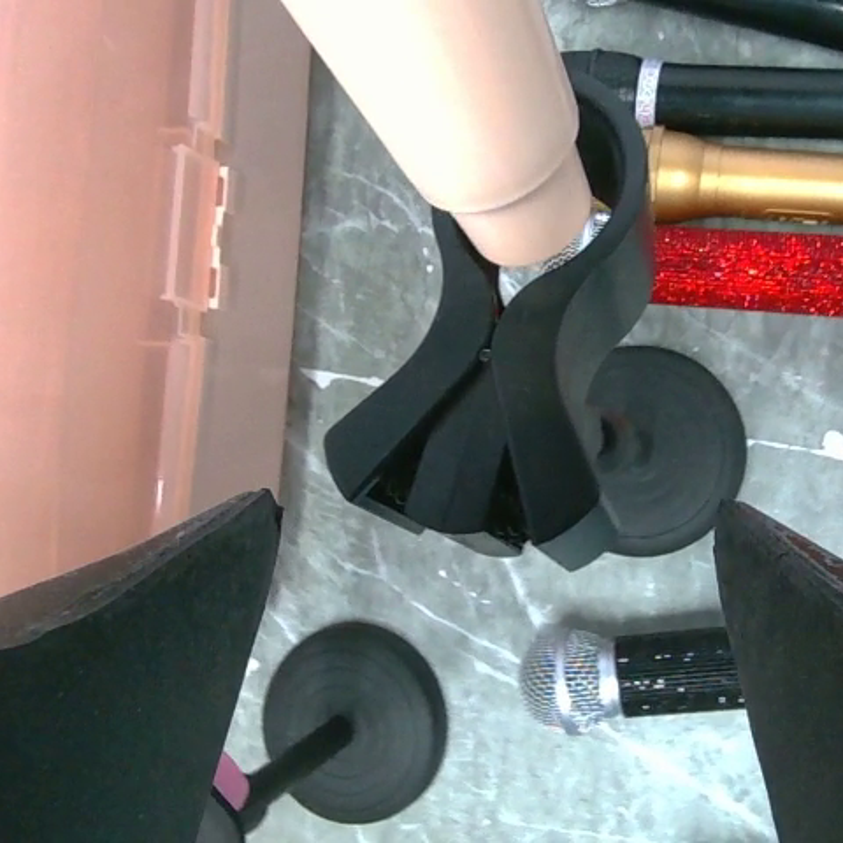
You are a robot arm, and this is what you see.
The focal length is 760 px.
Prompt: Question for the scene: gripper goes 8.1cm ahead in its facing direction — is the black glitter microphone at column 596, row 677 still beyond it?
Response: No.

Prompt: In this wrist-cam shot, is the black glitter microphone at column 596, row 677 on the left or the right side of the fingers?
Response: Right.

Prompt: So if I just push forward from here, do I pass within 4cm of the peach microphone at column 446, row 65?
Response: No.

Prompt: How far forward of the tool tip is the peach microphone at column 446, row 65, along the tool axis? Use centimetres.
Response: Approximately 2.0cm.

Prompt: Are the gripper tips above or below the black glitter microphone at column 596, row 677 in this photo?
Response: Above.

